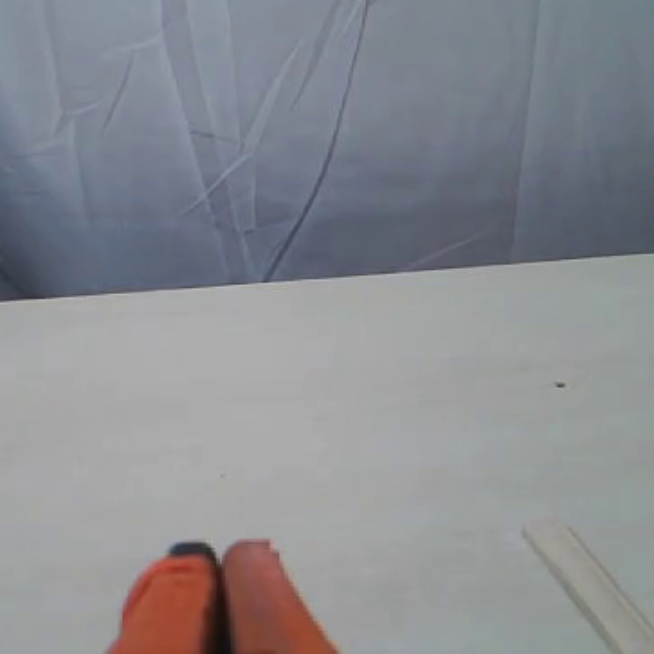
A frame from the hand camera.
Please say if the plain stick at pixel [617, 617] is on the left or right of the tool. right
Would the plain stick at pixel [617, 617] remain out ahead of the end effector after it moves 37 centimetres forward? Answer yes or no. no
